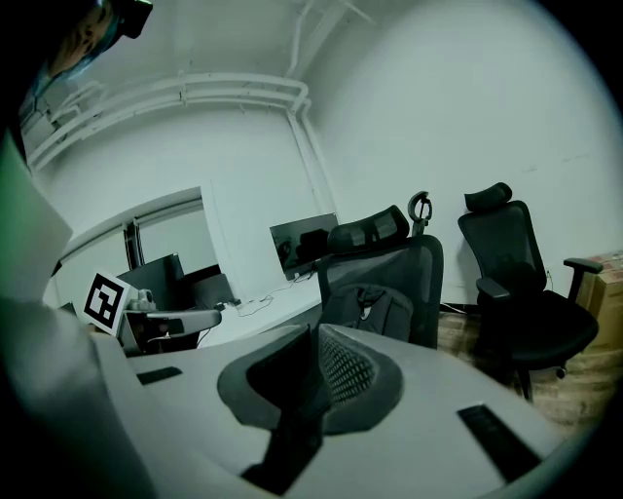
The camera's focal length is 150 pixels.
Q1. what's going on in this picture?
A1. it's a wide fisheye view of an office with white walls, black mesh chairs, a desk with screens, and a black and white square marker on the left.

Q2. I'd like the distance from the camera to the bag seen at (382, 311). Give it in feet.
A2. 1.4

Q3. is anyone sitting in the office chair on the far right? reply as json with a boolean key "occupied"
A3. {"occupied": false}

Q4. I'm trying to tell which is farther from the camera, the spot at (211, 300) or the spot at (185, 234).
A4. spot at (185, 234)

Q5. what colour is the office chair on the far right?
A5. black

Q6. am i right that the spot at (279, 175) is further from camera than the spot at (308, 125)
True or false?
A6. false

